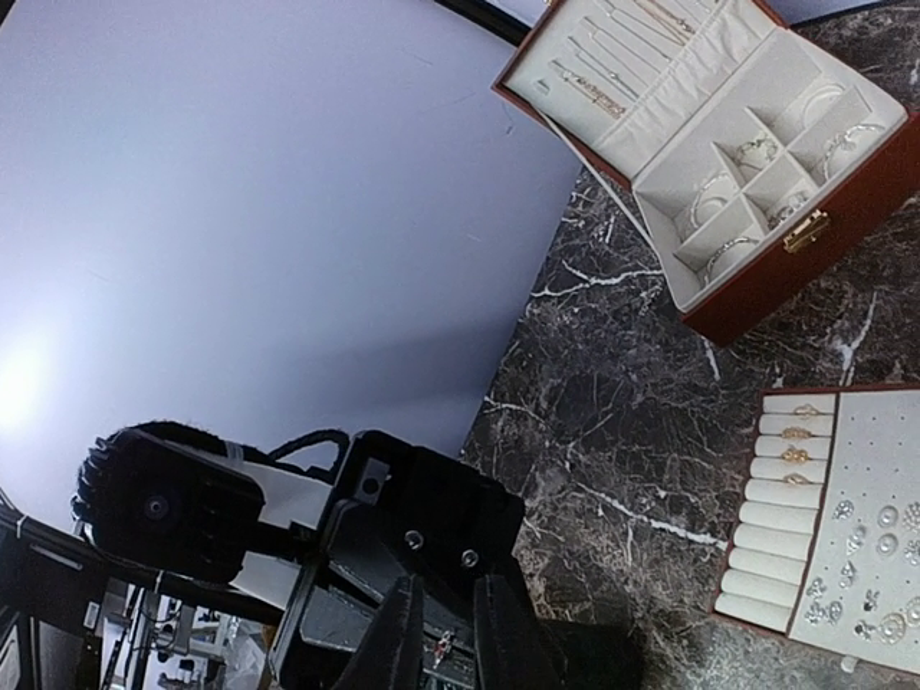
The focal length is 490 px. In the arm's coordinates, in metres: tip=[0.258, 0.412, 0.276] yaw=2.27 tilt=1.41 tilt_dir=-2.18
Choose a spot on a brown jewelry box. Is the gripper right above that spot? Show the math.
Brown jewelry box: pixel (851, 201)
Spot straight below the gripper: (836, 612)
Offset right in the picture ≈ 0.143 m
Offset up in the picture ≈ 0.204 m
Picture right, in the arm's axes = (cos(yaw), sin(yaw)) = (cos(2.27), sin(2.27)) = (-0.644, 0.765)
Picture up, in the arm's axes = (-sin(yaw), cos(yaw)) = (-0.765, -0.644)
Move = offset right · picture right + offset up · picture up = 0.143 · (-0.644, 0.765) + 0.204 · (-0.765, -0.644) = (-0.248, -0.022) m
Target = tip + move = (0.258, 0.412) + (-0.248, -0.022) = (0.010, 0.390) m
Distance to move = √((-0.248)² + (-0.022)²) = 0.249 m
Lined up (within 0.02 m)? 0.249 ≥ 0.02, so no
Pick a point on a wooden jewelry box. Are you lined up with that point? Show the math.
Wooden jewelry box: pixel (797, 158)
Spot straight below the gripper: (836, 612)
Offset right in the picture ≈ 0.144 m (as if seen from straight overhead; perspective puts the point's pixel left of the landing spot)
Offset up in the picture ≈ 0.283 m
Picture right, in the arm's axes = (cos(yaw), sin(yaw)) = (cos(2.27), sin(2.27)) = (-0.644, 0.765)
Picture up, in the arm's axes = (-sin(yaw), cos(yaw)) = (-0.765, -0.644)
Move = offset right · picture right + offset up · picture up = 0.144 · (-0.644, 0.765) + 0.283 · (-0.765, -0.644) = (-0.309, -0.072) m
Target = tip + move = (0.258, 0.412) + (-0.309, -0.072) = (-0.051, 0.340) m
Distance to move = √((-0.309)² + (-0.072)²) = 0.317 m
Lined up (within 0.02 m)? 0.317 ≥ 0.02, so no
